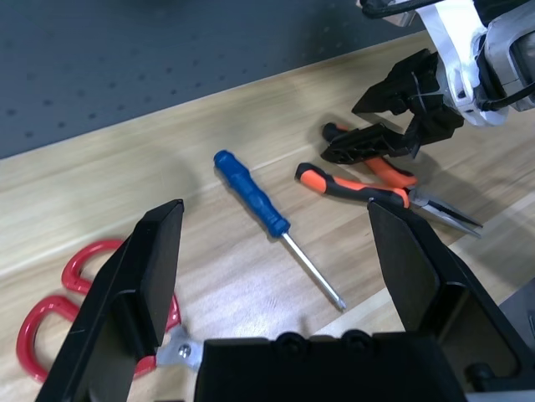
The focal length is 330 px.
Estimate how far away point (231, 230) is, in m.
0.258
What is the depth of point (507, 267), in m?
0.273
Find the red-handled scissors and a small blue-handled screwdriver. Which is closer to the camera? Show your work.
Red-handled scissors: at (54, 303), depth ≈ 21.0 cm
Small blue-handled screwdriver: at (235, 172), depth ≈ 26.8 cm
Comparison: 21.0 < 26.8
Answer: red-handled scissors
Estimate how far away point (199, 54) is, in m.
0.287
